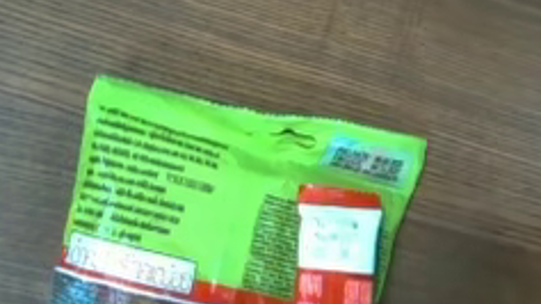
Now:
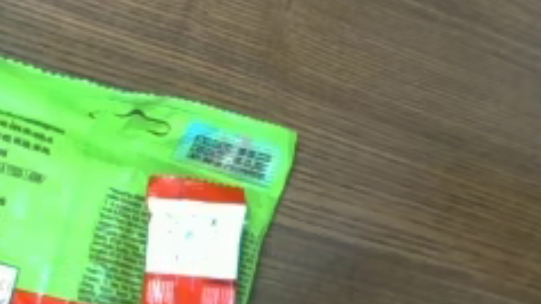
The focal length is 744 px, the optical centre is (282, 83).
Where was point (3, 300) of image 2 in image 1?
[186, 288]
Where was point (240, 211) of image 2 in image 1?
[376, 214]
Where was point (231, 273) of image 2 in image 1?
[369, 267]
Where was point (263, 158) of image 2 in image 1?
[396, 164]
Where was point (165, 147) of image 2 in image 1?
[311, 156]
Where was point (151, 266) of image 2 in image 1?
[302, 262]
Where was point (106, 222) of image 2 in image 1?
[263, 223]
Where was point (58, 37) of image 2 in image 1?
[218, 62]
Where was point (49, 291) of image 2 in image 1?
[220, 281]
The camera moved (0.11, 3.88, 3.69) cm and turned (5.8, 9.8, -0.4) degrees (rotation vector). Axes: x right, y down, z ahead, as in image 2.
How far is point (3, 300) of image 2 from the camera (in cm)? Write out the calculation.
In image 1: (186, 288)
Lens distortion: small
Corrected for the turn = (186, 288) rotated by (-5.8, -9.8, 0.4) degrees = (45, 380)
Parallax in y = 380 - 300 = 80 px
Pixels from centre = 380 - 83 = 297 px
Depth = (focal length * move down - pixels from centre * move ahead) / parallax = (744 * 3.88 - 297 * 3.69) / 80 = (2886.72 - 1095.93) / 80 = 1790.79 / 80 = 22.4 cm
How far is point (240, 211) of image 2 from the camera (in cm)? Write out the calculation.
In image 1: (376, 214)
Lens distortion: small
Corrected for the turn = (376, 214) rotated by (-5.8, -9.8, 0.4) degrees = (248, 293)
Parallax in y = 293 - 211 = 82 px
Pixels from centre = 293 - 83 = 210 px
Depth = (focal length * move down - pixels from centre * move ahead) / parallax = (744 * 3.88 - 210 * 3.69) / 82 = (2886.72 - 774.9) / 82 = 2111.82 / 82 = 25.8 cm
